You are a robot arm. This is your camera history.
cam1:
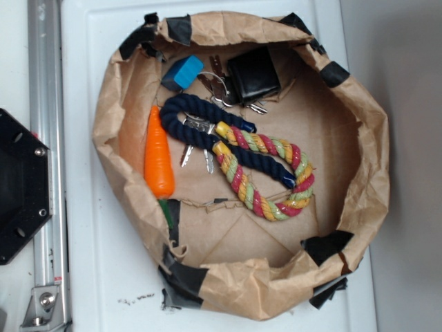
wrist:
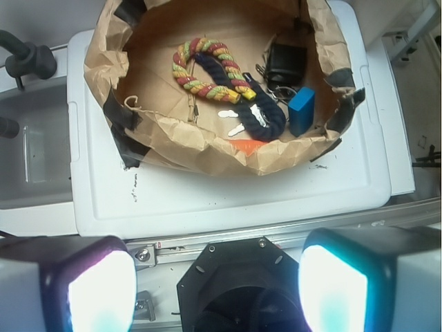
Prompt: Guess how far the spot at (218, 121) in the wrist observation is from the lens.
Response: roughly 28.8 centimeters

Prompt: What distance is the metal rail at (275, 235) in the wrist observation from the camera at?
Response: roughly 27.7 centimeters

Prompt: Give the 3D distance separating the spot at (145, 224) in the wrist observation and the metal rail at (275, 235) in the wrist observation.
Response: roughly 16.0 centimeters

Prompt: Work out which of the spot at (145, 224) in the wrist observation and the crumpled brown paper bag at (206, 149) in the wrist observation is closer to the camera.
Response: the crumpled brown paper bag at (206, 149) in the wrist observation

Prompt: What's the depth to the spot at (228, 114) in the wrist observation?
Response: roughly 28.8 centimeters

